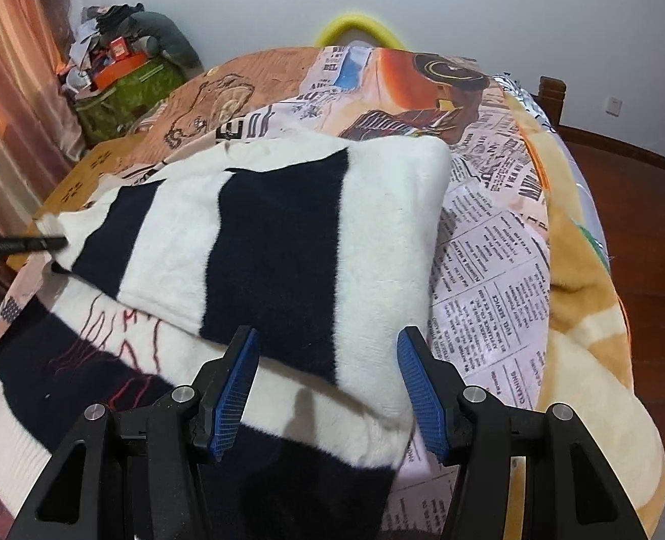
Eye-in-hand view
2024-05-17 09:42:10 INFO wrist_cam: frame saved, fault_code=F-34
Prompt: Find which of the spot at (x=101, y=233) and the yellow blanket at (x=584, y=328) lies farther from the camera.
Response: spot at (x=101, y=233)

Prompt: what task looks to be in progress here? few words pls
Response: folding a striped cloth item

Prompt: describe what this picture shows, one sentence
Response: A black and white striped fabric item lies partly folded on a bed with a newspaper-print cover, with two black gripper fingers with blue pads in the foreground.

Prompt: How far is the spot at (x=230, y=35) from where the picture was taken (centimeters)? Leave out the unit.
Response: 116.6

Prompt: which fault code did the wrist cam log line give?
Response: The log line gives fault code F-34.

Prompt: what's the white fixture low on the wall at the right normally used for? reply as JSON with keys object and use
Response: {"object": "wall outlet", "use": "plugging in electrical devices"}

